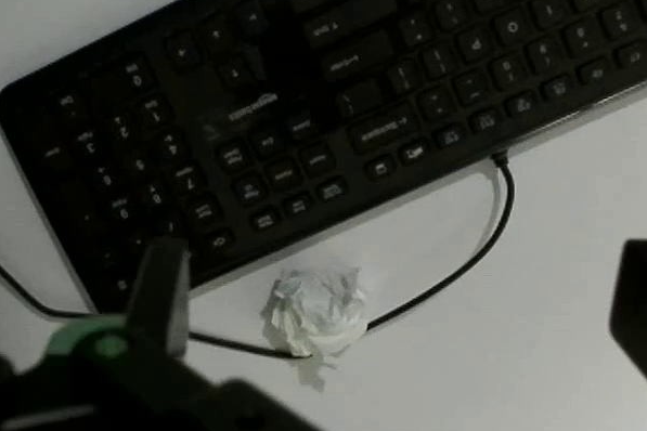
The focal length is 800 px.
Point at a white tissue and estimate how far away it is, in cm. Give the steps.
Location: (320, 299)
Opposite edges: (270, 315), (364, 312)
Size in the image = sqrt((364 - 270)^2 + (315 - 312)^2) = 94 px
Real size ≈ 5.2 cm
Distance from the camera = focal length * real size / size in the image = 800 * 5.2 / 94 = 44.3 cm
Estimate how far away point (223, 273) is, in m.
0.422
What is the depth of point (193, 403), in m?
0.094
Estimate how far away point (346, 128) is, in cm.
40.0
